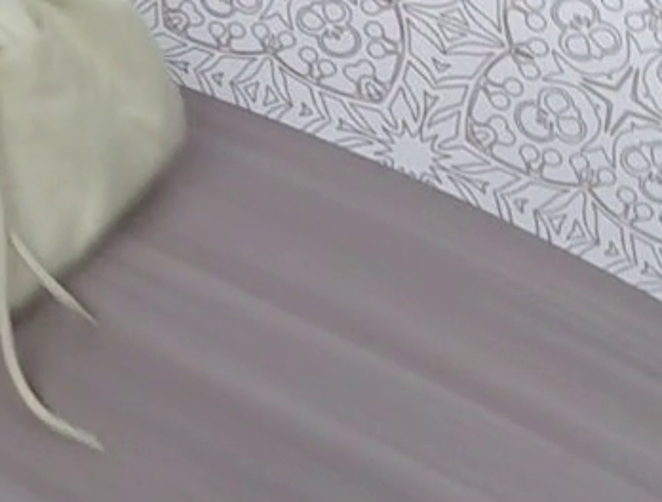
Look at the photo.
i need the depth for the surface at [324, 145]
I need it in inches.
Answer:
21.9 inches
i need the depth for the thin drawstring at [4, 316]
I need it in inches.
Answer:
13.4 inches
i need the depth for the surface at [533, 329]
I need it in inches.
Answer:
17.8 inches
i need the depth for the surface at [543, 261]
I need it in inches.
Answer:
20.1 inches
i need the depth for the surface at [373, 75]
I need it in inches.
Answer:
22.0 inches
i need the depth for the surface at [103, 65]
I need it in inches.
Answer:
14.8 inches
